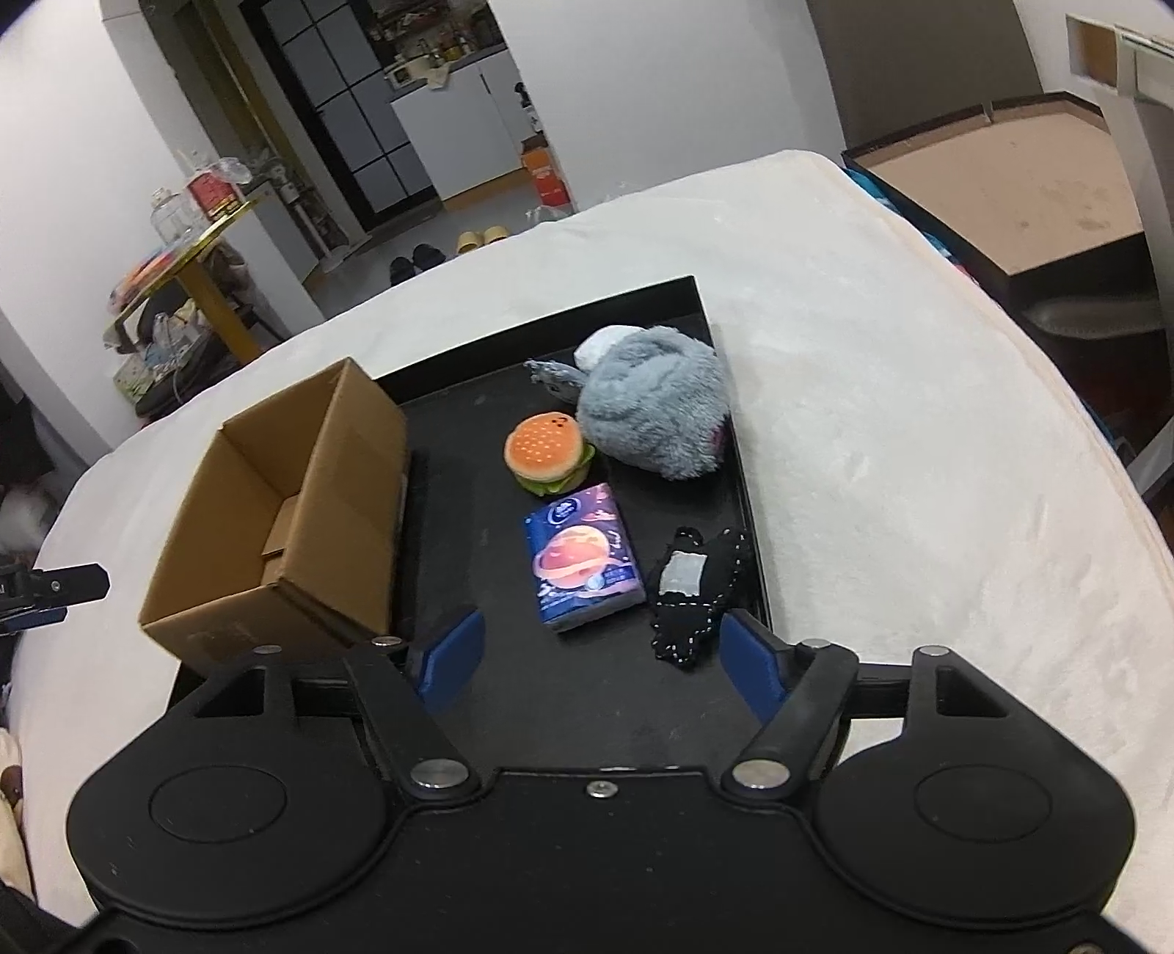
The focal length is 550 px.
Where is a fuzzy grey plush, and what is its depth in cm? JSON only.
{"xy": [654, 405], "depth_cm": 24.5}
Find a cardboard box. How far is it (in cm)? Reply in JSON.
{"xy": [323, 548], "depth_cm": 24.0}
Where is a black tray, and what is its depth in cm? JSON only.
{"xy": [585, 697], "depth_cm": 22.3}
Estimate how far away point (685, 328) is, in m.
0.356
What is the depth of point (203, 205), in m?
0.833
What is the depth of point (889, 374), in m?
0.268
